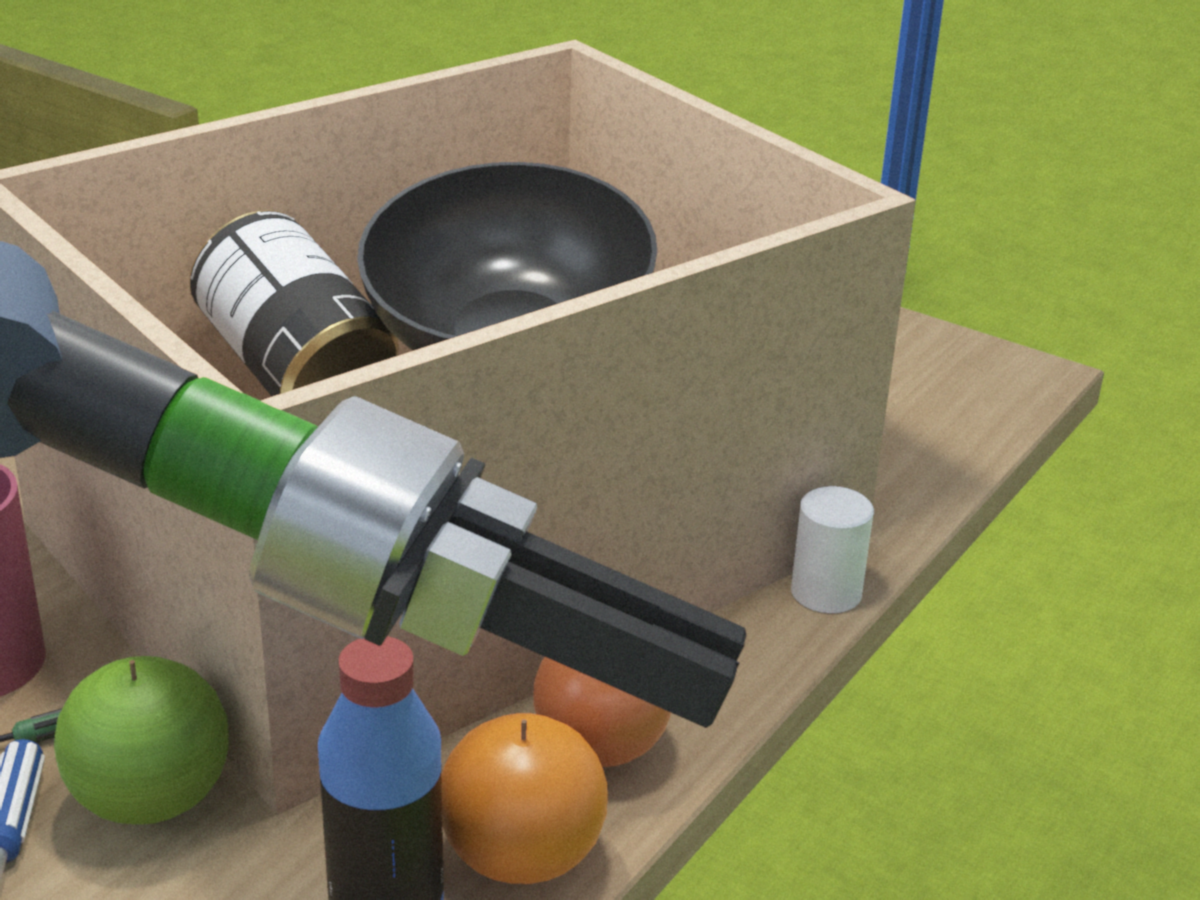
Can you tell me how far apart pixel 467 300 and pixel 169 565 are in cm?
24.6

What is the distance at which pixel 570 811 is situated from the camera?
30.58 inches

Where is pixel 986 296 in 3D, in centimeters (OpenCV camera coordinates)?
(65.6, -26.1, 299.5)

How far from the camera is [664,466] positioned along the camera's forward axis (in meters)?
0.91

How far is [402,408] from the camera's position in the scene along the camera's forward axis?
77.8cm

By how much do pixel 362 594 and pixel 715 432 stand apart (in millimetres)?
401

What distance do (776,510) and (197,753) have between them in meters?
0.35

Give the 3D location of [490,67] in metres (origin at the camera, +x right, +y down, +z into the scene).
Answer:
(-0.068, -0.237, 1.091)

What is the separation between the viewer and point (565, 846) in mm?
779

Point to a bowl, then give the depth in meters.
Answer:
(497,247), 1.024 meters

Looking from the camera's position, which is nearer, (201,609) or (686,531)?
(201,609)

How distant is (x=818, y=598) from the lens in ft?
3.24

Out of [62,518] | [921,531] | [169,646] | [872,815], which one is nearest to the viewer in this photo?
[169,646]

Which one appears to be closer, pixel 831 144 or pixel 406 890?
pixel 406 890

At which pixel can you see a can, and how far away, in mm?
[285,304], 940 mm

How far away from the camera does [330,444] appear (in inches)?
21.88

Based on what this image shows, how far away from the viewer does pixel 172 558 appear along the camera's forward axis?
0.85 meters

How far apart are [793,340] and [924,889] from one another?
41.99 inches

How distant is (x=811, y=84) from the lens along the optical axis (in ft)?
12.57
